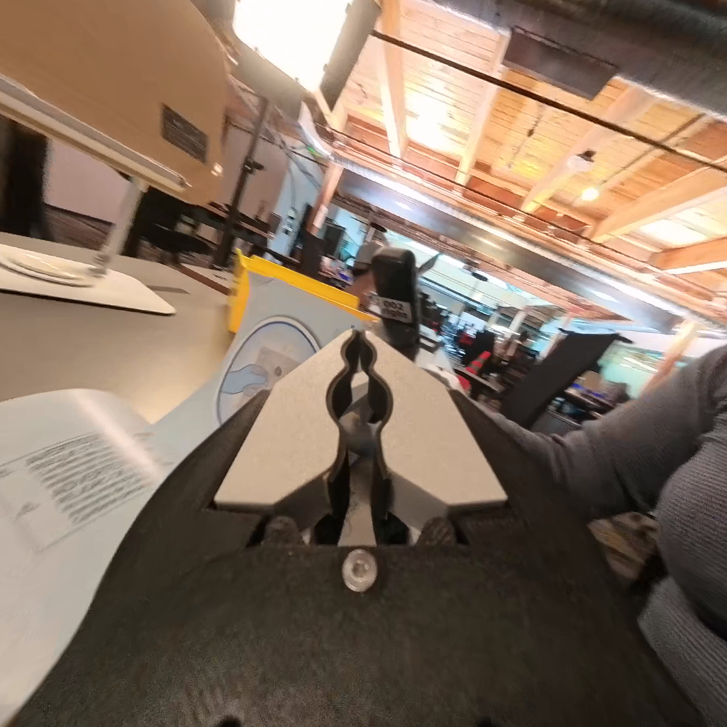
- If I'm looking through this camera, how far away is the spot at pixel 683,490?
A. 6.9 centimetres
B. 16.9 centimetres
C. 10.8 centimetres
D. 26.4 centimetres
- D
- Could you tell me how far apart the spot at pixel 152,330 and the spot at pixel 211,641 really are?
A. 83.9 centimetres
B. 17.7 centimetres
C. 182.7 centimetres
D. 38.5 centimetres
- D
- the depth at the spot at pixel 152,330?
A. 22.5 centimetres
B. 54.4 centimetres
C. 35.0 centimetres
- C
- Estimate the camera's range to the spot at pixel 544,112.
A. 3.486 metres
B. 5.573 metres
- A
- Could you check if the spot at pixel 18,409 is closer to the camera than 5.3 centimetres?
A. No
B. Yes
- A
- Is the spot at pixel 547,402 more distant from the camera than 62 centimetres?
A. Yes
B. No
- A
